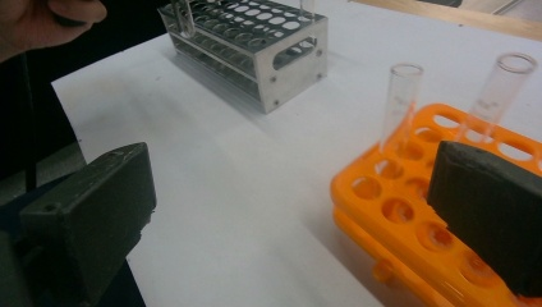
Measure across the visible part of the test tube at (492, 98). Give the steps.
True span: about 1.5 cm
Endpoints: (482, 91), (507, 108)
Apparent span = sqrt((507 - 482)^2 + (108 - 91)^2) = 30 px
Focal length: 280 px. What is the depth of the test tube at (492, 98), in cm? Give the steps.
Depth = focal length * true span / apparent span = 280 * 1.5 / 30 = 14.0 cm
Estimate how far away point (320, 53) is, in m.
0.322
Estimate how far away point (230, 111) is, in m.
0.331
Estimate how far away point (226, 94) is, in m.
0.357
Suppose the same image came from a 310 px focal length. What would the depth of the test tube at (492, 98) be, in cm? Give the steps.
Depth = focal length * true span / apparent span = 310 * 1.5 / 30 = 15.5 cm
